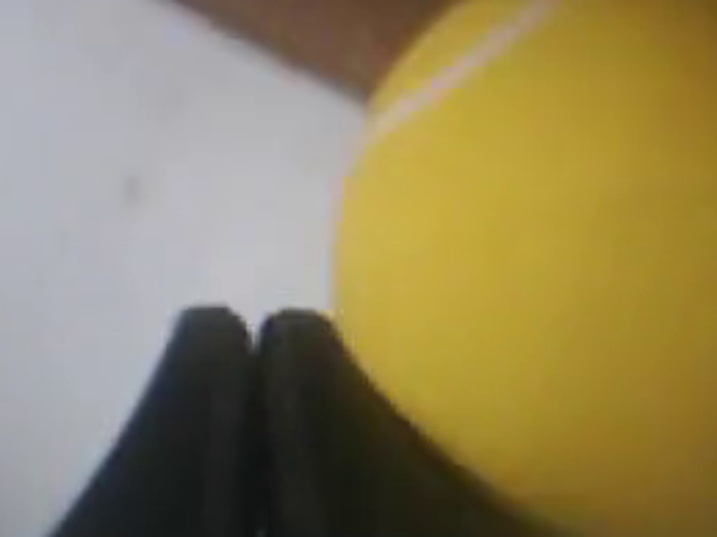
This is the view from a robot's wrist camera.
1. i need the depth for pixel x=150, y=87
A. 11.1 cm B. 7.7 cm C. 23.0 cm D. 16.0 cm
D
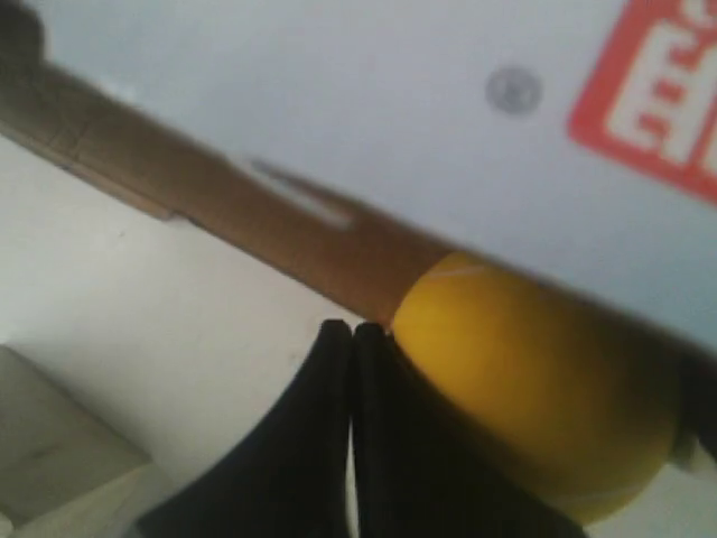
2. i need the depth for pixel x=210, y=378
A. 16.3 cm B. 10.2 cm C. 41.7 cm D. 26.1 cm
A
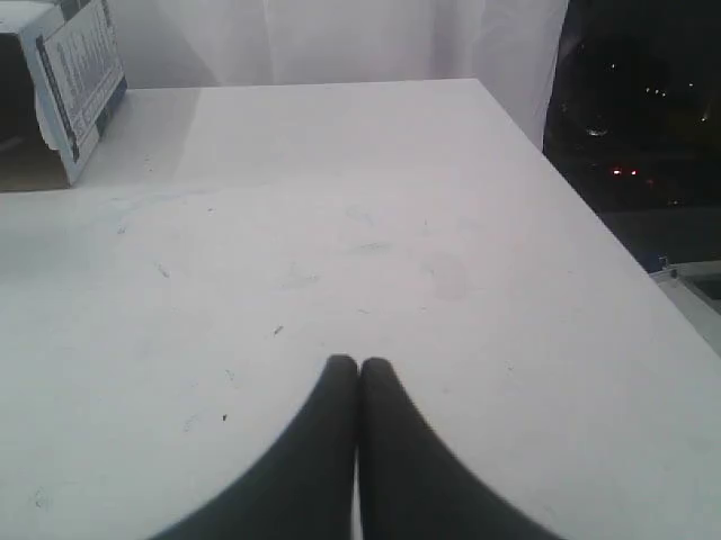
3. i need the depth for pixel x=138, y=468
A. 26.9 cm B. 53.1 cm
A
